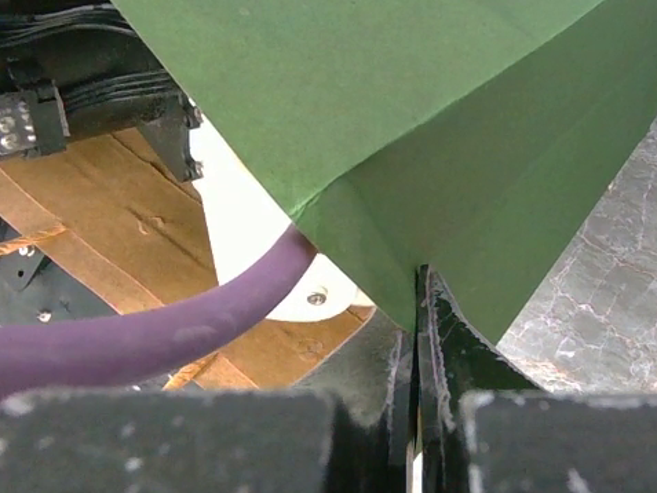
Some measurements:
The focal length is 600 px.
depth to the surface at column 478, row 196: 13cm
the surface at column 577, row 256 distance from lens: 31cm
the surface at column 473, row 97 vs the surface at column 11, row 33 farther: the surface at column 11, row 33
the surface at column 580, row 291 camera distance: 31cm
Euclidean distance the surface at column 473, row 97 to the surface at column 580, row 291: 24cm
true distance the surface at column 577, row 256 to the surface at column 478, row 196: 21cm
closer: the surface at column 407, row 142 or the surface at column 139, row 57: the surface at column 407, row 142
